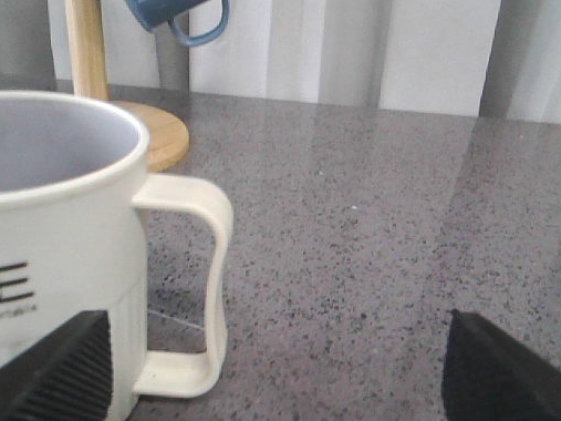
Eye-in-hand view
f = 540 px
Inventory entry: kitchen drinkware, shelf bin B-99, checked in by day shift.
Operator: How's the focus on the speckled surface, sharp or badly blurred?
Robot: Reasonably sharp, slightly soft
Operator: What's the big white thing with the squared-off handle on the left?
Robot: It's a white mug with a grey interior.
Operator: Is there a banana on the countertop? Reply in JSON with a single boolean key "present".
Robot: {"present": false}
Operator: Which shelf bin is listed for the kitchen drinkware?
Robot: The kitchen drinkware is listed in shelf bin B-99.
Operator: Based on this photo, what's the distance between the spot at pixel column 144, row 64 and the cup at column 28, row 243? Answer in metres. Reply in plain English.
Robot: Straight-line distance, the spot at pixel column 144, row 64 to the cup at column 28, row 243: 0.426m.
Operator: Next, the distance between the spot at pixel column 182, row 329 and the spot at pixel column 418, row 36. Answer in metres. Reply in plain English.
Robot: A straight line from the spot at pixel column 182, row 329 to the spot at pixel column 418, row 36 would be 0.371m long.
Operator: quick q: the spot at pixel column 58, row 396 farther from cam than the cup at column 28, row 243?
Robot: No
